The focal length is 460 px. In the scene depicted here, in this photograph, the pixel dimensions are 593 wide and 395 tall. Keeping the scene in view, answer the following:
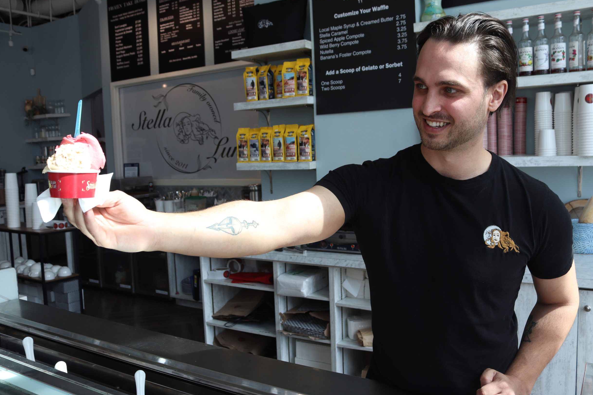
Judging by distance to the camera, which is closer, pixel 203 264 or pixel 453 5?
pixel 453 5

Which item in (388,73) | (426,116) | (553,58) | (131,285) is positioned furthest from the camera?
(131,285)

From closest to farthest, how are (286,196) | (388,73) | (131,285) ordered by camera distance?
(388,73)
(286,196)
(131,285)

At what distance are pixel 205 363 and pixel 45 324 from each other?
65 centimetres

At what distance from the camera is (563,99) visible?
94.4 inches

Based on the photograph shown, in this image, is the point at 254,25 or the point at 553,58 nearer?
the point at 553,58

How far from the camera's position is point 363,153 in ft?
9.83

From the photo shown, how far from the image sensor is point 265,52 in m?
3.09

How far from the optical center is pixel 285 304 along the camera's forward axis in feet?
9.62

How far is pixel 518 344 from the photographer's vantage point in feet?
7.09

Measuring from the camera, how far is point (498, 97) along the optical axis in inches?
48.9

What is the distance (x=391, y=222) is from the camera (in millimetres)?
1219

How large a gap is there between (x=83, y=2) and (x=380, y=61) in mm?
5858

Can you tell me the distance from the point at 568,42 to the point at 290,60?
1706 mm

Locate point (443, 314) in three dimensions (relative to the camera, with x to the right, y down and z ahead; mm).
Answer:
(365, 290, 1147)

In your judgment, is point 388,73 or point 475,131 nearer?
point 475,131

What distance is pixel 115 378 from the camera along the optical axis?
3.92ft

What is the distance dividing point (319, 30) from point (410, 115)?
0.83 metres

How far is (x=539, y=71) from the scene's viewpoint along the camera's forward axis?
2404 millimetres

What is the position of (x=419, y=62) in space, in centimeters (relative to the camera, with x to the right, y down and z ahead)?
(32, -35, 119)

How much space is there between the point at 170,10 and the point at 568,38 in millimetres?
4077

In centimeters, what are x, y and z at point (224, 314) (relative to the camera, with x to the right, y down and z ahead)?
(-49, 80, 316)

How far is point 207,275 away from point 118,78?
3.52 m
